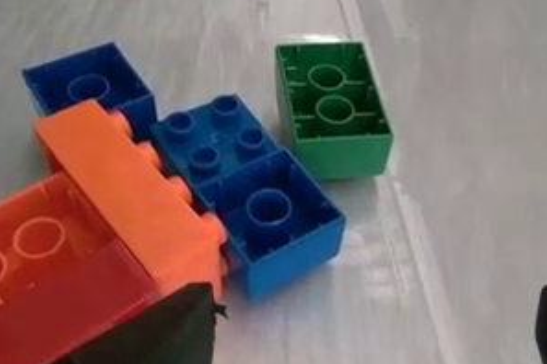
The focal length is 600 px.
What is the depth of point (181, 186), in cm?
16.2
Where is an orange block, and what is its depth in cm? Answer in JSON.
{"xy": [175, 239], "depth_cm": 14.9}
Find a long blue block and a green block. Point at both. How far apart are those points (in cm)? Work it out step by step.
Long blue block: pixel (93, 74), depth: about 19.6 cm
Green block: pixel (339, 138), depth: about 18.7 cm
Offset in the image plane: about 8.4 cm
Depth offset = 19.6 - 18.7 = 0.9 cm
Distance = sqrt(offset in the image plane^2 + depth offset^2) = sqrt(8.4^2 + 0.9^2) = 8.4 cm
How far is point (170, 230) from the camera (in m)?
0.150
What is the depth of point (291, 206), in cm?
16.8
